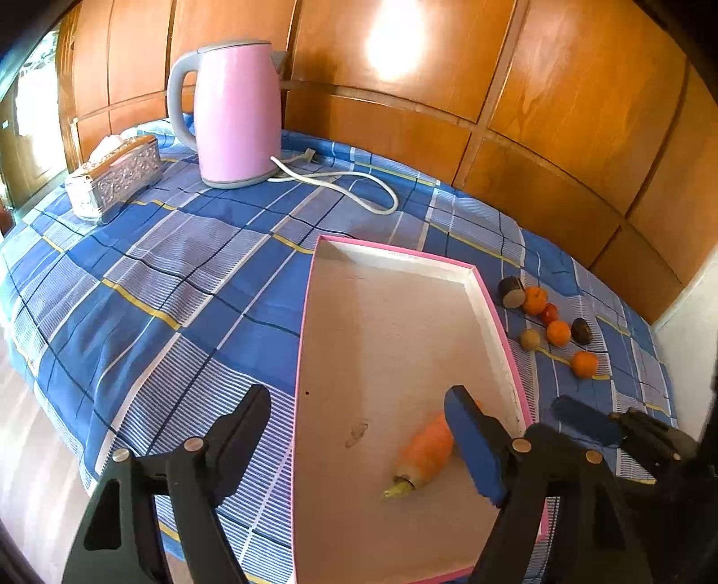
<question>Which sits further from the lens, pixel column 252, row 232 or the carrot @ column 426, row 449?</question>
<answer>pixel column 252, row 232</answer>
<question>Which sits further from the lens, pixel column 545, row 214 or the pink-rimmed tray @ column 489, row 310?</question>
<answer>pixel column 545, row 214</answer>
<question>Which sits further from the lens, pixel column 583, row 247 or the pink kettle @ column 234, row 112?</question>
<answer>pixel column 583, row 247</answer>
